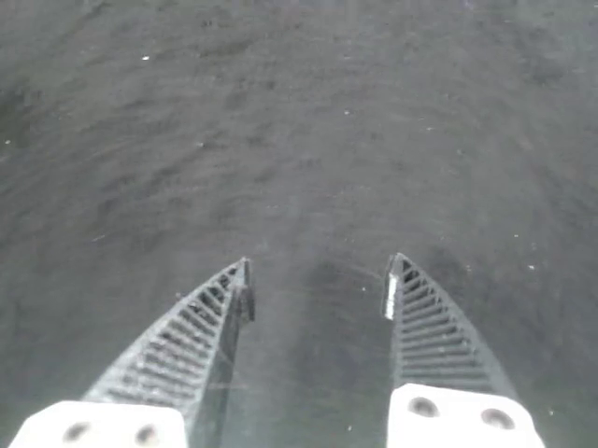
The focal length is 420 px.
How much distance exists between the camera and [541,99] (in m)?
0.166

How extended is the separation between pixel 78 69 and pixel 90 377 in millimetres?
124

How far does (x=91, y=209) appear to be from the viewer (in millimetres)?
165

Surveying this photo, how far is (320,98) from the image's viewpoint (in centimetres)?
17.1

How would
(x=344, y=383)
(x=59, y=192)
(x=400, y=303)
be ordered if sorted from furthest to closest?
(x=59, y=192) > (x=344, y=383) > (x=400, y=303)

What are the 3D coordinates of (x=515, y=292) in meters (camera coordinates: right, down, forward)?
(0.078, 0.026, 0.149)

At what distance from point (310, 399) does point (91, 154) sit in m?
0.126

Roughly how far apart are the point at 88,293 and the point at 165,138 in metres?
0.066

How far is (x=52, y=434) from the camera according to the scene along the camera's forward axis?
0.071 m

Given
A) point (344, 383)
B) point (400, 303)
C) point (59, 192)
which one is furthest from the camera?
point (59, 192)

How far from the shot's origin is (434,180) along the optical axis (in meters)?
0.161

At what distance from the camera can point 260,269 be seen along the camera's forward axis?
15.6 centimetres

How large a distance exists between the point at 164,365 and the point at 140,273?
0.247 feet

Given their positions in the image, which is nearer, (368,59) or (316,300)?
(316,300)

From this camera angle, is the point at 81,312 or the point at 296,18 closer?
the point at 81,312

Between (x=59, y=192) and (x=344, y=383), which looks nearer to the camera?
(x=344, y=383)

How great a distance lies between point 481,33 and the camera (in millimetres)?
175

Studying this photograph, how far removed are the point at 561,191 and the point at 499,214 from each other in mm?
25

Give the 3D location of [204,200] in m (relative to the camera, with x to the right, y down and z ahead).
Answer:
(-0.035, -0.007, 0.163)

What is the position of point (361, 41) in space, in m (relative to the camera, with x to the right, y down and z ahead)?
(0.028, -0.073, 0.176)

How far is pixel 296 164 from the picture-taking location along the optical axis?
0.541 feet

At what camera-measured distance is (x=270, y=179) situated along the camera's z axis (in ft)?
0.538
